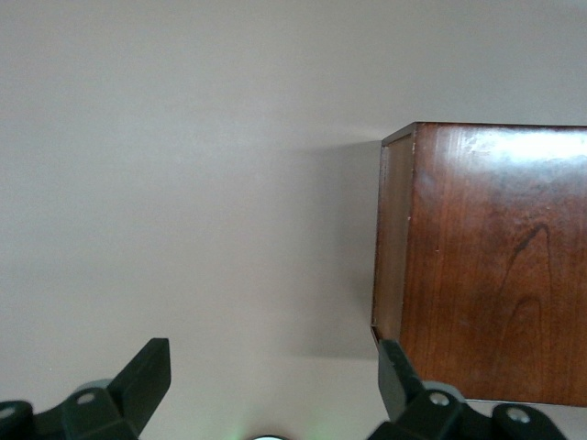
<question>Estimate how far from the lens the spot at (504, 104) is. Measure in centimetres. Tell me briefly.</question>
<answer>Somewhere near 60.1 cm.</answer>
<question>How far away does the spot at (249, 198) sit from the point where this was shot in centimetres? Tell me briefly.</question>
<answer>Depth: 64.5 cm.</answer>
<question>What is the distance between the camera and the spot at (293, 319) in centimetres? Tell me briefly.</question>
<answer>Maybe 66.9 cm.</answer>
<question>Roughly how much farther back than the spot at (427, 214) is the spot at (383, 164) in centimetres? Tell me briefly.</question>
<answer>Close to 17.2 cm.</answer>
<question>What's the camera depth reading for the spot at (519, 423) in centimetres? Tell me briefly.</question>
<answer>9.2 cm, roughly.</answer>
